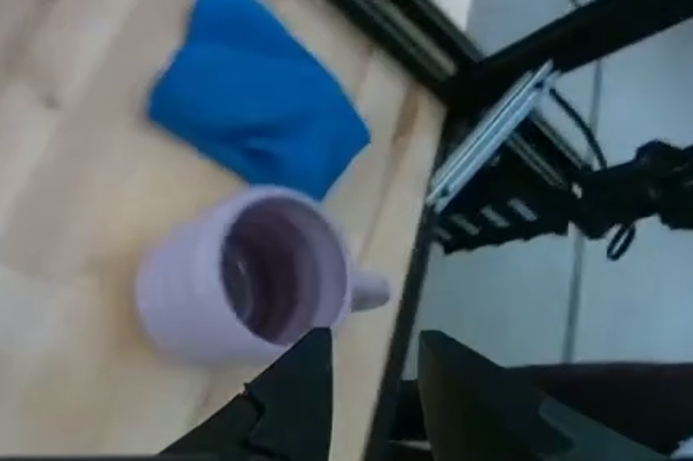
Prompt: gripper axis vs the lilac mug: inside 5.1 cm?
Response: No.

Prompt: Still short of the lilac mug after the jaws advance 9 cm straight ahead?
Response: Yes.

